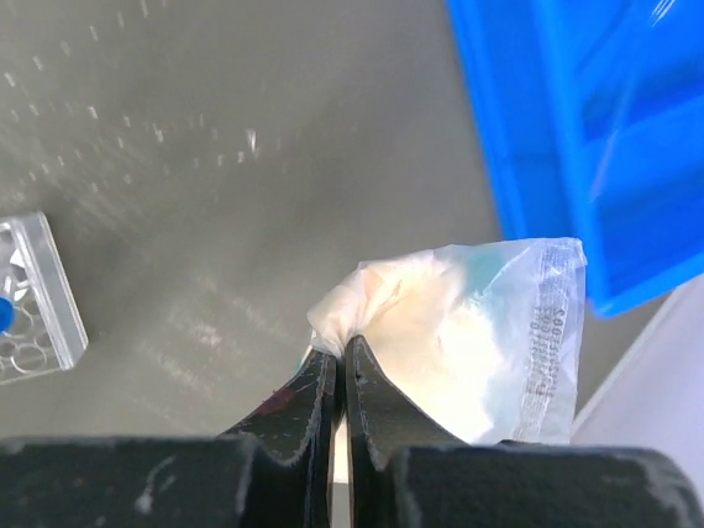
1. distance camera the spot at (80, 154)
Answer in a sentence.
From the lens, the spot at (80, 154) is about 9.9 inches away.
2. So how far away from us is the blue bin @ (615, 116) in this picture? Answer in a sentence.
Seen from the camera, the blue bin @ (615, 116) lies at a depth of 13.4 inches.
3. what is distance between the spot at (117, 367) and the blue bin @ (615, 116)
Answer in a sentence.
The straight-line distance between the spot at (117, 367) and the blue bin @ (615, 116) is 14.4 inches.
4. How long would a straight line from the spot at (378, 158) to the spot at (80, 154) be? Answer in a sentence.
Going straight from the spot at (378, 158) to the spot at (80, 154) covers 6.5 inches.
